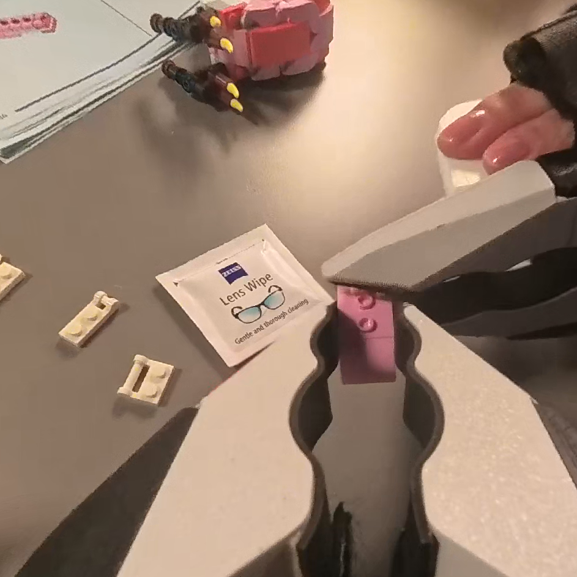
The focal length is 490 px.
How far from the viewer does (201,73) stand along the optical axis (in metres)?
0.28

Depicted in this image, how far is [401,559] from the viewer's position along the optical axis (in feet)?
0.52

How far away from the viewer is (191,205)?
0.24 m

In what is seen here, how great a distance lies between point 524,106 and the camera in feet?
0.42

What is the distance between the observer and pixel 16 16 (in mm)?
295

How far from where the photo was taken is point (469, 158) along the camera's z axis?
142mm

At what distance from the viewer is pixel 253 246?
9.04 inches

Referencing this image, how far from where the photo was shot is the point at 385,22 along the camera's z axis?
0.34 m

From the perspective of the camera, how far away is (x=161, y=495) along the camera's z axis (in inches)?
3.03
